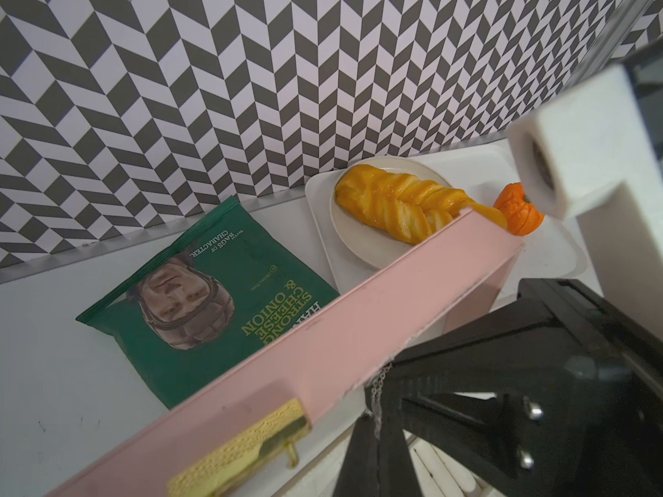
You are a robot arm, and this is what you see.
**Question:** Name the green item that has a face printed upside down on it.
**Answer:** A bag of crisps

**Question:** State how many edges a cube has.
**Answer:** Twelve edges

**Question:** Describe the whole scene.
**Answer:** A black gripper reaches in from the lower right beside a pink object with a gold clasp. Behind it, on a pale surface, are a green crisp bag and a white tray holding a plate with a golden braided pastry and a small orange pumpkin-like object. The wall at the back has a black and white geometric pattern.

**Question:** What depth does the camera see the green crisp bag at (x=213, y=292) at?
**Answer:** The scene depth at the green crisp bag at (x=213, y=292) is 33.4 centimeters.

**Question:** What's the distance to the point at (x=271, y=457) from the camera position?
**Answer:** Along the camera's viewing axis, the point at (x=271, y=457) is 7.2 centimeters out.

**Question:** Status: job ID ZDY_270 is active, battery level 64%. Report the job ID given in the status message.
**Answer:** The job ID is ZDY_270.

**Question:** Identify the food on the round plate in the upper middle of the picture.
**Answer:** A braided pastry

